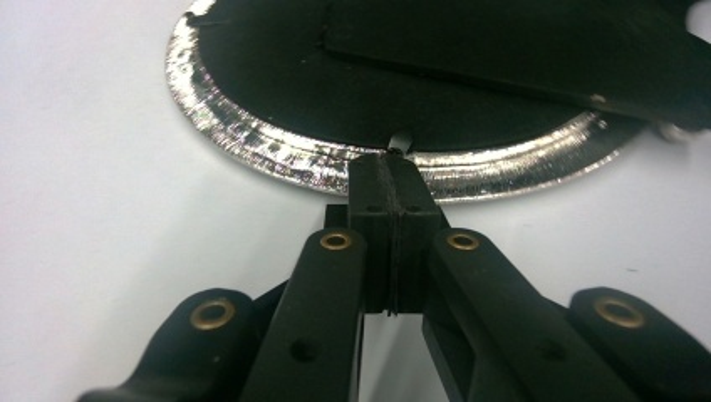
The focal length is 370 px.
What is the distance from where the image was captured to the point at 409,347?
3.86 inches

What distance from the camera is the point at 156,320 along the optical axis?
4.10 inches

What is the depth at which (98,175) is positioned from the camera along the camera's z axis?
0.128 metres

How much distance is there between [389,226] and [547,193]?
0.059m

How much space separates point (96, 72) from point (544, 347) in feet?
0.596

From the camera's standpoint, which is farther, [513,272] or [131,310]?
[131,310]

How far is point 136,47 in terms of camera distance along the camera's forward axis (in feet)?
0.510

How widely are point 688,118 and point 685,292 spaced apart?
0.164 feet

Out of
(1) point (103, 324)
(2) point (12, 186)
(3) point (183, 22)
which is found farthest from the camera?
(3) point (183, 22)

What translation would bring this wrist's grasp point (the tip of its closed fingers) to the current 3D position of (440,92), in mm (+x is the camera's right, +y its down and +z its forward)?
(23, -31, 13)

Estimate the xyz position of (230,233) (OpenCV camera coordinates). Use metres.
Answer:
(-0.040, 0.010, 0.116)

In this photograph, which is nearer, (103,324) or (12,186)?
(103,324)

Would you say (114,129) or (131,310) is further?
(114,129)

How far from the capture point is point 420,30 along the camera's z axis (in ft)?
0.447

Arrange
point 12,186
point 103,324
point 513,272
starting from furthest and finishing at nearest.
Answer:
point 12,186
point 103,324
point 513,272

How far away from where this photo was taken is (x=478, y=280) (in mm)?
63

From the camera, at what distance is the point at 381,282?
0.082 meters

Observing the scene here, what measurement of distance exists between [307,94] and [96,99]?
89 millimetres

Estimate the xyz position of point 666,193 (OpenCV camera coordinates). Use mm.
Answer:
(97, -2, 113)

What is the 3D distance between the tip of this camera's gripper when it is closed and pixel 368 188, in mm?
19

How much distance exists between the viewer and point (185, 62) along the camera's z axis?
135mm

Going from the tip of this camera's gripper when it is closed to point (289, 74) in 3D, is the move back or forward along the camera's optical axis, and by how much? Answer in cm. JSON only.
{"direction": "forward", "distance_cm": 2.0}

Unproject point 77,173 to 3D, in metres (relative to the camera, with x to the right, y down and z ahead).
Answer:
(-0.099, -0.010, 0.128)

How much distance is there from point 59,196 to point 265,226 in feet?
0.245

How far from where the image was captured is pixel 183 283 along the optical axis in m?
0.109

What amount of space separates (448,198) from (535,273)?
1.34 inches

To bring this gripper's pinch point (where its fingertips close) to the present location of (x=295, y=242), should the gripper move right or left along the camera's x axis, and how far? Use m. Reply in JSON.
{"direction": "left", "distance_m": 0.023}
